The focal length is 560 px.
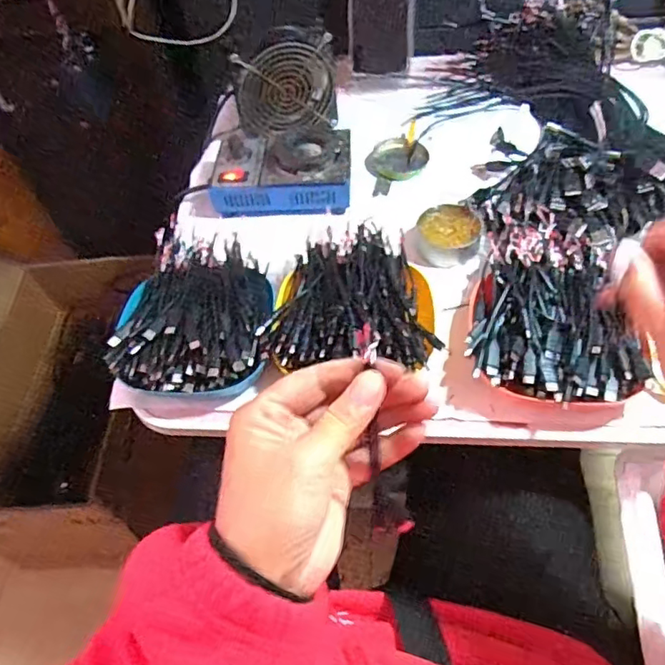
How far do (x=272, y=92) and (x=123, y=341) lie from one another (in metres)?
0.361

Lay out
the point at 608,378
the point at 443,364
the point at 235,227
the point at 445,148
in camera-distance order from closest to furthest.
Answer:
the point at 608,378 < the point at 443,364 < the point at 235,227 < the point at 445,148

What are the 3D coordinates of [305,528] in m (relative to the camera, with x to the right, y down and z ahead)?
(-0.012, 0.090, 0.259)

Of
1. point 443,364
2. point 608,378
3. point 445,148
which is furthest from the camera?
point 445,148

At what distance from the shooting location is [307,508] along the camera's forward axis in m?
0.260

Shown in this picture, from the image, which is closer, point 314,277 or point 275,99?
point 314,277

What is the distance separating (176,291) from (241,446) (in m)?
0.248

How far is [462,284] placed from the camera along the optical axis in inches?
21.07

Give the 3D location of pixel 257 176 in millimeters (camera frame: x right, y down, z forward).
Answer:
(-81, -166, 598)

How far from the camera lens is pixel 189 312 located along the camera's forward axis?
1.548 ft

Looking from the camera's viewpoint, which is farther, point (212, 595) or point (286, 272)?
point (286, 272)

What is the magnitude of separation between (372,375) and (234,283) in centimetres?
25.6

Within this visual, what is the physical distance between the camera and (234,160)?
2.010 feet

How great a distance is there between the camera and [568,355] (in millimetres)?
425

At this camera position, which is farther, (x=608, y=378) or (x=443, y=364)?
(x=443, y=364)

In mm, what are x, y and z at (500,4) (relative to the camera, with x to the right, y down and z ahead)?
(214, -418, 713)

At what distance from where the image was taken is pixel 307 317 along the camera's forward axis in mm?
461

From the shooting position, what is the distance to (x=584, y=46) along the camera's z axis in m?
0.700

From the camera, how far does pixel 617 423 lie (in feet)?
1.428

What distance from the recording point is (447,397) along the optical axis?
463 millimetres

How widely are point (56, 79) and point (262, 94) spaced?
15.59 inches

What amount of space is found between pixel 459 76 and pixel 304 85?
222 mm

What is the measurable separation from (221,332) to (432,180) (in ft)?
1.027
